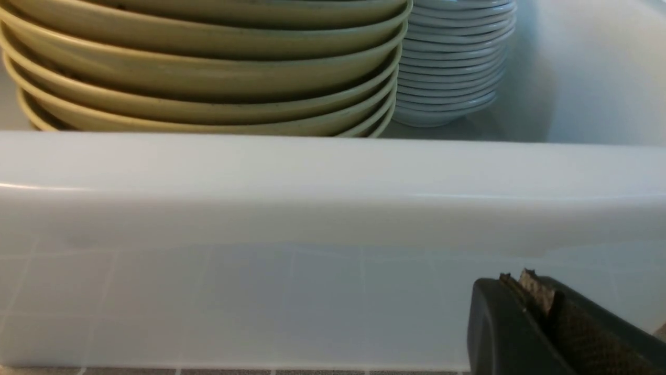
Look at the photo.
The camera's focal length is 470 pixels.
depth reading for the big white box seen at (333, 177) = 116 millimetres
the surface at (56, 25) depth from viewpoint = 171 millimetres
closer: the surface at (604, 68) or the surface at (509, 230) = The surface at (509, 230)
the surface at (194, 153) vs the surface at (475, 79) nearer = The surface at (194, 153)
